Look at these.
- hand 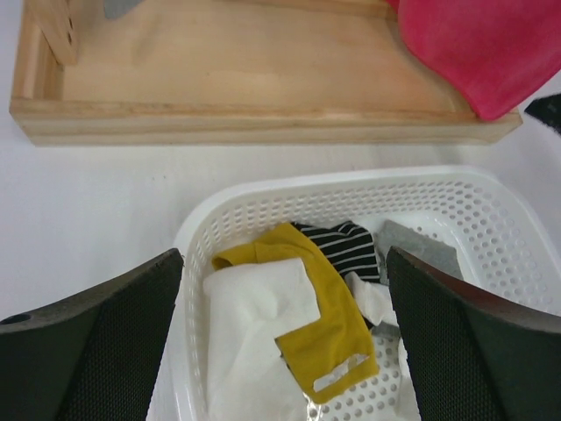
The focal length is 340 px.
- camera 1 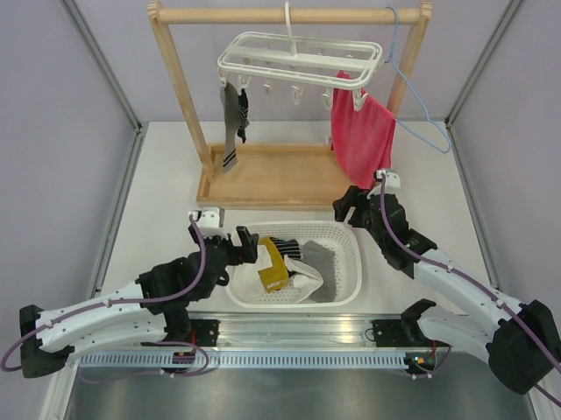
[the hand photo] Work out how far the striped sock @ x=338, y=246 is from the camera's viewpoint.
32.9 cm
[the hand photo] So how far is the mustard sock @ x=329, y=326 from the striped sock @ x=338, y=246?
7.3 cm
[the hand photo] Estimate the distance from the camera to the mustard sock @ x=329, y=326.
30.8 cm
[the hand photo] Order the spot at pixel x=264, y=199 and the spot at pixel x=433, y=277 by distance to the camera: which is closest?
the spot at pixel x=433, y=277
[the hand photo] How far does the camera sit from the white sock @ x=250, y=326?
27.6 cm
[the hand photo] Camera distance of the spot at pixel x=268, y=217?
31.4 cm
